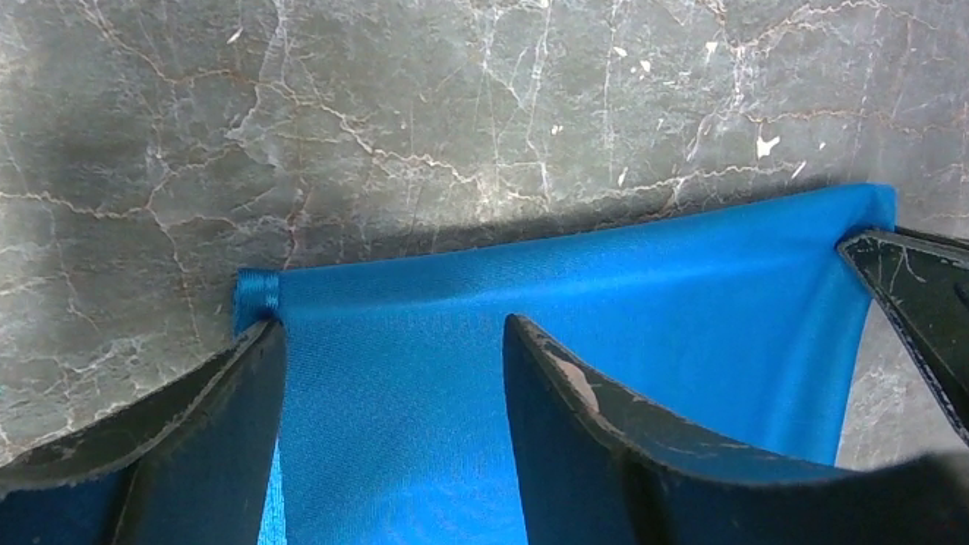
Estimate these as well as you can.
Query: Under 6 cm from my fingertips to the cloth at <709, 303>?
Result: No
